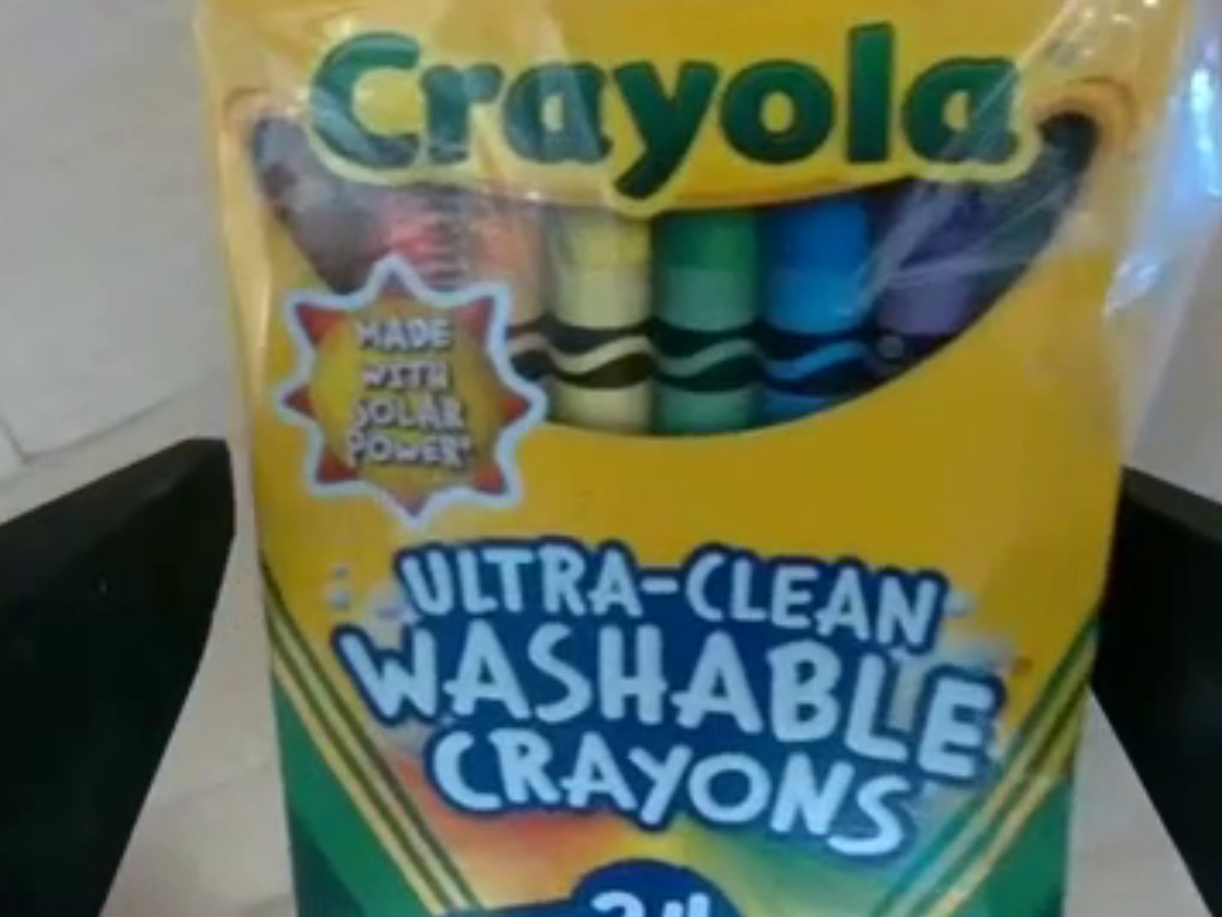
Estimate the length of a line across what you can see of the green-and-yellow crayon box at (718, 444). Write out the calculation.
Physical span ~ 6.7 cm
Endpoints: (247, 458), (1122, 433)
Apparent span = sqrt((1122 - 247)**2 + (458 - 433)**2) = 875 px
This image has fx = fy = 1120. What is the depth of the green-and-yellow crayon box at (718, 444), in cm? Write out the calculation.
Distance = focal length * physical span / apparent span = 1120 * 6.7 / 875 = 8.6 cm
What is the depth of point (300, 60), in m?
0.083
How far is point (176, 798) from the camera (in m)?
0.142
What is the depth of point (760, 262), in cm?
7.9
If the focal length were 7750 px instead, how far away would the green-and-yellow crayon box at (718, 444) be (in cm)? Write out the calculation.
Distance = focal length * physical span / apparent span = 7750 * 6.7 / 875 = 59.3 cm
